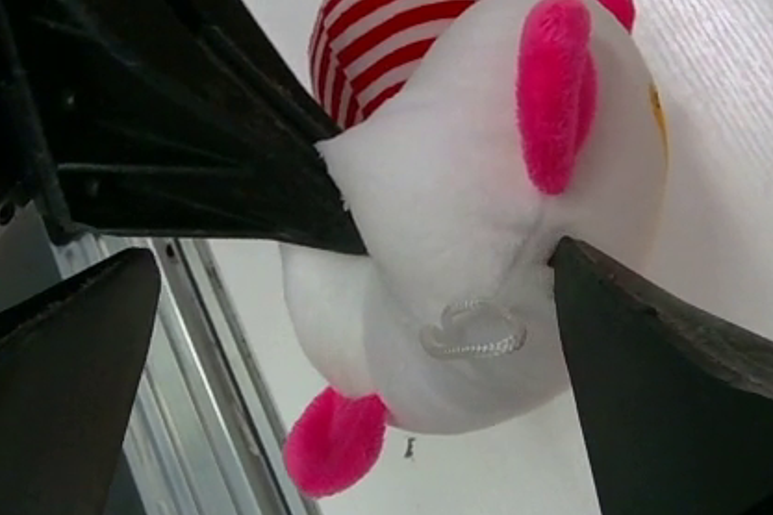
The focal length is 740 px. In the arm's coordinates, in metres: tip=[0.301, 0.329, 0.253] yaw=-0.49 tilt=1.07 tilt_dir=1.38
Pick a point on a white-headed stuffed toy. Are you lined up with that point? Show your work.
White-headed stuffed toy: pixel (481, 76)
Where the gripper would land if it went straight down: (381, 258)
Offset right in the image: about 0.023 m
Offset up in the image: about 0.038 m
Image right, in the arm's axes = (cos(yaw), sin(yaw)) = (cos(-0.49), sin(-0.49)) = (0.882, -0.471)
Image up, in the arm's axes = (-sin(yaw), cos(yaw)) = (0.471, 0.882)
Move = offset right * image right + offset up * image up = 0.023 * (0.882, -0.471) + 0.038 * (0.471, 0.882) = (0.038, 0.023) m
New position = tip + move = (0.301, 0.329) + (0.038, 0.023) = (0.339, 0.352) m
Length of the move = sqrt(0.038^2 + 0.023^2) = 0.044 m
Lined up (within 0.02 m)? 0.044 >= 0.02, so no
